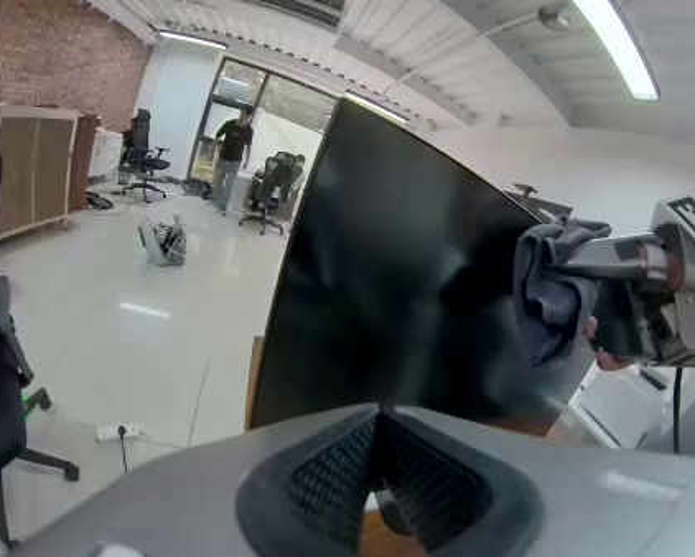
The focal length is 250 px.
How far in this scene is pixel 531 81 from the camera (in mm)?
1478

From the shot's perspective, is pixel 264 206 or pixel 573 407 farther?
pixel 264 206

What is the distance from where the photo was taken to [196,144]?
4113 millimetres

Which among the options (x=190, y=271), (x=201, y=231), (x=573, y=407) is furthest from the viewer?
(x=201, y=231)

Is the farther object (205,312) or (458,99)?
(458,99)

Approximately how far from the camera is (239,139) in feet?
10.168

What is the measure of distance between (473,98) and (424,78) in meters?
0.723

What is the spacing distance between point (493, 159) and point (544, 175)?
2.846 ft

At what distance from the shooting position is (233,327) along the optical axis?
1512 millimetres

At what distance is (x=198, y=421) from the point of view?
0.886 metres

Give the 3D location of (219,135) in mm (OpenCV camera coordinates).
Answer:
(-1827, -2006, 3117)

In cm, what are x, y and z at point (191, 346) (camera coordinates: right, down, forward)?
(-85.1, 36.3, 123.2)

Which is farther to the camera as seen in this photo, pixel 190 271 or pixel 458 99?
pixel 458 99

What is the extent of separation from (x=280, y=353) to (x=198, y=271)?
2145 millimetres

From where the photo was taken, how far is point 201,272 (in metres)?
1.930

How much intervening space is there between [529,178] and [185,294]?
3336 mm

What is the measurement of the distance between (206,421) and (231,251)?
1919mm

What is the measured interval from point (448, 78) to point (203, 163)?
14.505 feet

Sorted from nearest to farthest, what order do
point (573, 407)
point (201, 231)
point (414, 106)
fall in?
1. point (573, 407)
2. point (201, 231)
3. point (414, 106)

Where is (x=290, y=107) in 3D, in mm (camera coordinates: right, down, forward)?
(-1125, -3222, 4216)

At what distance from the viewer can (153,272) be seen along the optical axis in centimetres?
166.8

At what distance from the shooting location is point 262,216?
3.494 metres

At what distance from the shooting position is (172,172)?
4.093 m
